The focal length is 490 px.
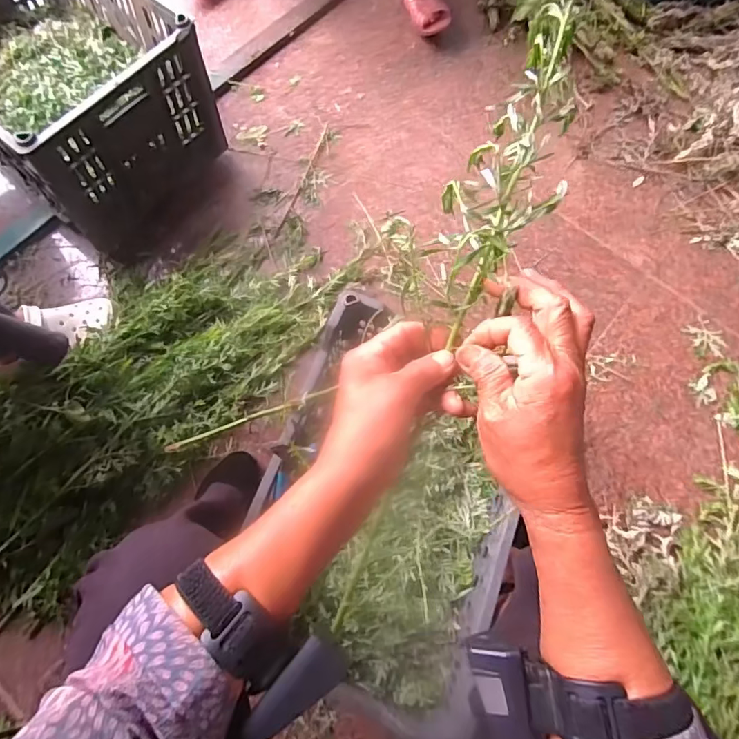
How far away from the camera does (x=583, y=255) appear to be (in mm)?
941

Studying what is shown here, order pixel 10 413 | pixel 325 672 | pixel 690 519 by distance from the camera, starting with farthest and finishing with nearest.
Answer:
pixel 690 519 → pixel 10 413 → pixel 325 672

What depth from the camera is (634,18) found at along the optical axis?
107.4cm

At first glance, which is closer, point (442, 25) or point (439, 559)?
point (439, 559)

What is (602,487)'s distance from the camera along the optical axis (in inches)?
32.63

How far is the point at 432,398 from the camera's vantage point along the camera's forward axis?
337mm

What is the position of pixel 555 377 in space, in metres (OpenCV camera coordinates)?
(0.102, 0.004, 0.289)

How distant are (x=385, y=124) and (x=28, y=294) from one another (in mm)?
771

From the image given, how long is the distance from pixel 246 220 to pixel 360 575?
0.653m

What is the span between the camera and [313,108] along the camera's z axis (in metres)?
1.014

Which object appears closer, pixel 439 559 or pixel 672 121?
pixel 439 559

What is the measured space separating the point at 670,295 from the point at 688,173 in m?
0.275

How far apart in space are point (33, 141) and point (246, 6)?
0.690m

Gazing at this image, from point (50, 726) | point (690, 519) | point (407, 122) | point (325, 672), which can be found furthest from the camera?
point (407, 122)

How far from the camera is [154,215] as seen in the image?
90.3 centimetres

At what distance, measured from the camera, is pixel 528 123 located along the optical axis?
0.320 m

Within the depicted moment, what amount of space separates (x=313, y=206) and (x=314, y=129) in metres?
0.188

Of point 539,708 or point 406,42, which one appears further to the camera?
point 406,42

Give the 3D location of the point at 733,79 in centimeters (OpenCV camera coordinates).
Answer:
(74.0, -59.8, 106.7)

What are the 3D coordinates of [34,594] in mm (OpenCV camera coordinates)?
(-493, 328, 691)

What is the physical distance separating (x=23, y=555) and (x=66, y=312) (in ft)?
1.222

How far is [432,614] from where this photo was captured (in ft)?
2.318

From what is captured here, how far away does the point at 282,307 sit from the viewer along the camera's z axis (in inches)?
33.91
